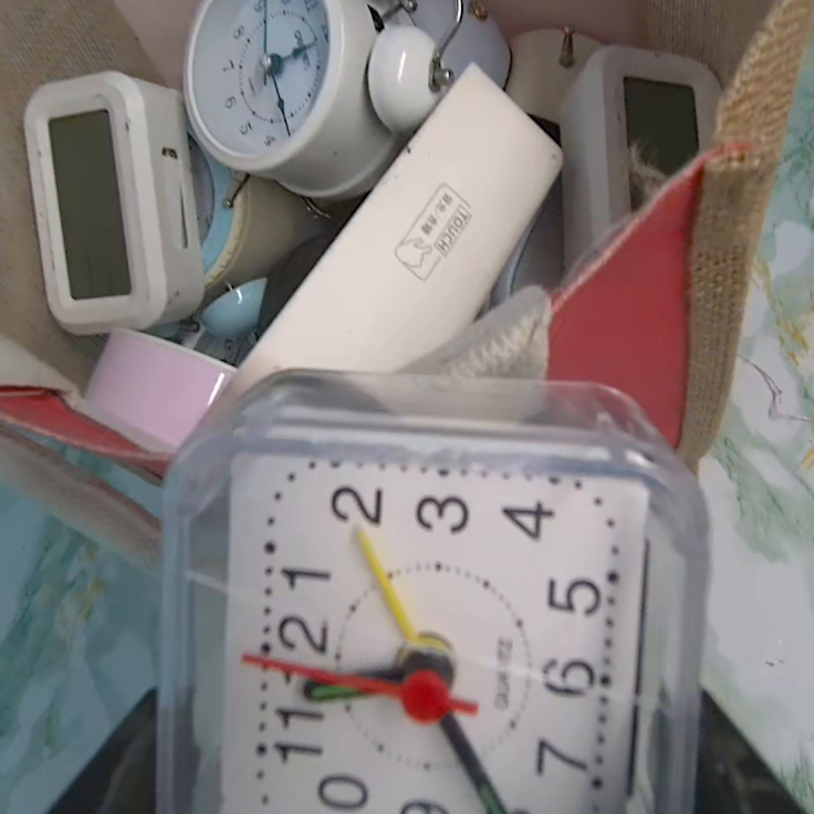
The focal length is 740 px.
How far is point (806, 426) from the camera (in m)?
0.33
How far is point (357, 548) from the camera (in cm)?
7.9
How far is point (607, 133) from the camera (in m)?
0.25
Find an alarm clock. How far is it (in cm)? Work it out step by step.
Pixel: (436, 561)
Endpoints: (162, 665), (697, 697)
Span in the image = sqrt((697 - 162)^2 + (697 - 665)^2) = 536 px
True span: about 5.7 cm
Distance = focal length * true span / span in the image = 740 * 5.7 / 536 = 7.9 cm
